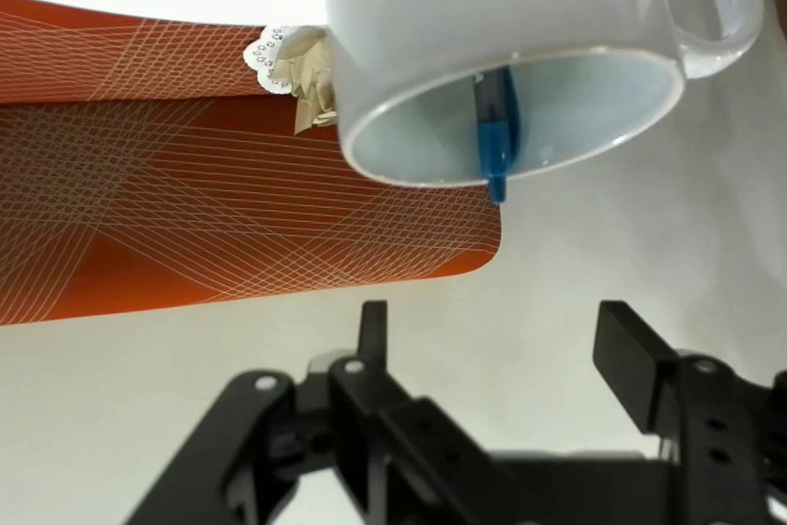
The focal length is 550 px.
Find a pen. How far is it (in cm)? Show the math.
Pixel: (496, 140)
Opposite edges: (477, 137), (519, 134)
Apparent span = sqrt((519 - 477)^2 + (137 - 134)^2) = 42 px
Physical span ≈ 1.4 cm
Distance = focal length * physical span / apparent span = 550 * 1.4 / 42 = 18.3 cm
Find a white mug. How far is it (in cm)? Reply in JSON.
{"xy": [476, 36], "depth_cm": 11.4}
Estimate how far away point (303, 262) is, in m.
0.979
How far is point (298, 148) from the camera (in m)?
0.963
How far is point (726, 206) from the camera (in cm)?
129.1
